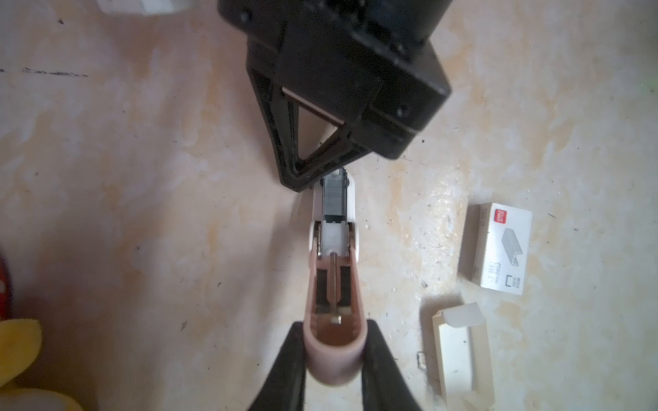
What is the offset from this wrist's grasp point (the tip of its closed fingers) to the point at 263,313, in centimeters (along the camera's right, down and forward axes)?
(-4.8, 2.0, 6.6)

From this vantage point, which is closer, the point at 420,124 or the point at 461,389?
the point at 420,124

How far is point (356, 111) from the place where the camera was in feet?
0.223

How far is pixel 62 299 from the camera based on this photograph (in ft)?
0.500

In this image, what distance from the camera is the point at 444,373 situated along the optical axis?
0.156 m

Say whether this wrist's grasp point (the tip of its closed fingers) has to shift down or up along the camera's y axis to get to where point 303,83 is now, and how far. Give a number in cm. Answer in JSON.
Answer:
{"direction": "up", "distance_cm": 8.3}

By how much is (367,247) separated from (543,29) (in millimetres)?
215

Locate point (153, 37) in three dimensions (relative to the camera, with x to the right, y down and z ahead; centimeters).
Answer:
(-12.8, -11.0, 16.5)

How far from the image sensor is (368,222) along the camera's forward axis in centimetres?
16.8

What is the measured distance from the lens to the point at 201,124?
164 millimetres

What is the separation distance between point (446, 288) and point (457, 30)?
0.184 metres

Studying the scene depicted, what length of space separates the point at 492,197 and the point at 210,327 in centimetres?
22.0

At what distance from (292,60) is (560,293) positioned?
23.5 cm

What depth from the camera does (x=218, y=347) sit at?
157 millimetres

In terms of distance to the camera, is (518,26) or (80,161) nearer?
(80,161)

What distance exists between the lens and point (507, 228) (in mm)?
158

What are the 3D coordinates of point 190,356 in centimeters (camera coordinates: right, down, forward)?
(-9.6, 9.6, 15.5)

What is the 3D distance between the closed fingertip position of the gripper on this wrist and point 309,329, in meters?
0.018

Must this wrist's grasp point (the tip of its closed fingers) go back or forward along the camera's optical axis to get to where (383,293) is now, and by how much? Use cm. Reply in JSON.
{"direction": "forward", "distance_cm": 7.2}

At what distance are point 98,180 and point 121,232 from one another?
0.121 ft

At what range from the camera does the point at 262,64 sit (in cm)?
8.7

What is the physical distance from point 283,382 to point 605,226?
0.253 m

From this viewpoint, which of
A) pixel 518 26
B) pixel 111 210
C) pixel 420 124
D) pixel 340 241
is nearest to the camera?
pixel 420 124

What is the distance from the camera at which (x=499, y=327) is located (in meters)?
0.169

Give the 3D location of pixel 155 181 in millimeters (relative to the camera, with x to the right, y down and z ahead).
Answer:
(-123, -14, 160)

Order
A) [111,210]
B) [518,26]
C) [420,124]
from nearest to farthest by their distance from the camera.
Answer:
[420,124] → [111,210] → [518,26]
